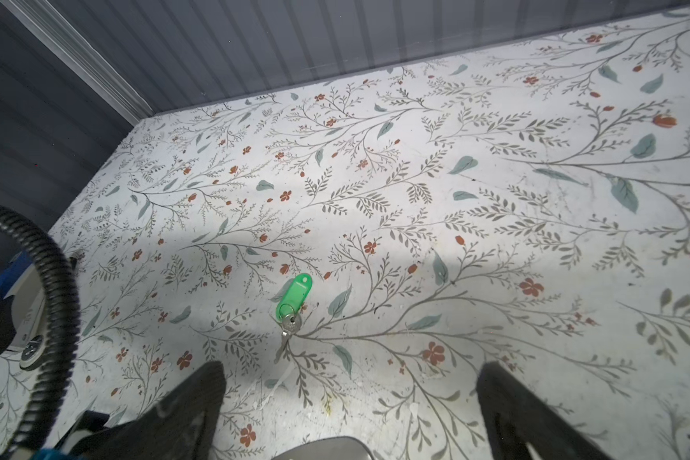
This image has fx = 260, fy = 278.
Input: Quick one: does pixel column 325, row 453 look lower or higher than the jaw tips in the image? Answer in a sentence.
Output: Pixel column 325, row 453 is lower in the image.
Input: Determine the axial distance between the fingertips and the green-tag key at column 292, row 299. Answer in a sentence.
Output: Only counting the approach direction, the green-tag key at column 292, row 299 is forward of the fingertip plane by 14.2 centimeters.
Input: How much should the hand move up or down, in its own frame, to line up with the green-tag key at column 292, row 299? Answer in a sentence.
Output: The TCP, moving up or down in the gripper's frame to center on the green-tag key at column 292, row 299, needs to go 9.0 centimeters down.
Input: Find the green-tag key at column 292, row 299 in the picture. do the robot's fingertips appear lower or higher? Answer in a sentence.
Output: In the picture, the robot's fingertips appear lower than the green-tag key at column 292, row 299.
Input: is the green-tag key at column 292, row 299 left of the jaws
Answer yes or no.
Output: Yes
